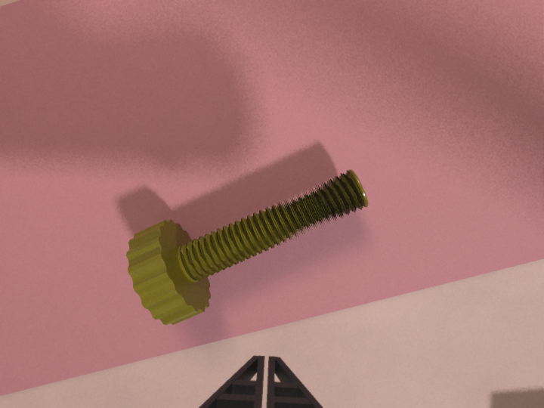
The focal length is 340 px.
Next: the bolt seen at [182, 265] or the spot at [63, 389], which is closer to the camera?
bolt seen at [182, 265]
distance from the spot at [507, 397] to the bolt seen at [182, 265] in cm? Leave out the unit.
21.3
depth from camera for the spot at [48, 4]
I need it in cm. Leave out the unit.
16.7
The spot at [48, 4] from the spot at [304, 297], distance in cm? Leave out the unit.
19.9
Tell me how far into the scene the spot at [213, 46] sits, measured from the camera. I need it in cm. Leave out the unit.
17.0
